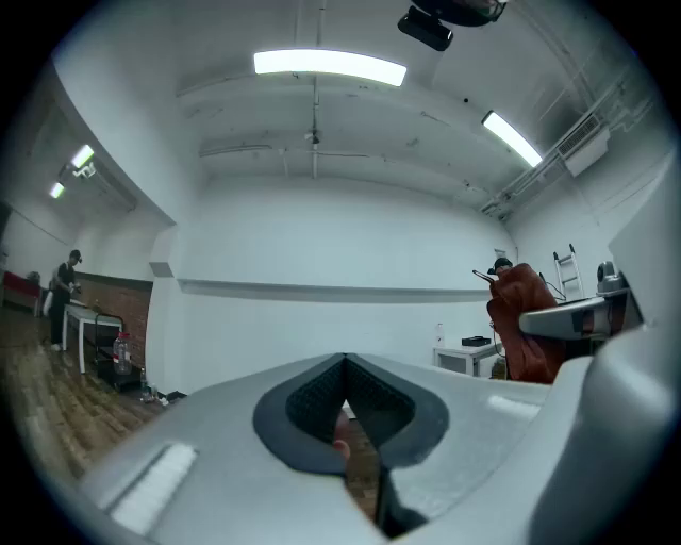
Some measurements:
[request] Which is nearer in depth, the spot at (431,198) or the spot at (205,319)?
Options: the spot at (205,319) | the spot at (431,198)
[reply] the spot at (205,319)
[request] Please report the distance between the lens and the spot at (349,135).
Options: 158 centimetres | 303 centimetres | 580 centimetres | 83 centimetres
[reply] 158 centimetres
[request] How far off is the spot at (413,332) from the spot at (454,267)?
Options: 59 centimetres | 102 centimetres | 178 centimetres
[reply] 102 centimetres
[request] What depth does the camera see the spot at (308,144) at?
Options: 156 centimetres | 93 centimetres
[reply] 156 centimetres
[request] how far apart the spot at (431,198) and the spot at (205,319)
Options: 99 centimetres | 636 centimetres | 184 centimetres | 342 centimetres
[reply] 342 centimetres
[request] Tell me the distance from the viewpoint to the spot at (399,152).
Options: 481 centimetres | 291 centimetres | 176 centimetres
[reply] 176 centimetres
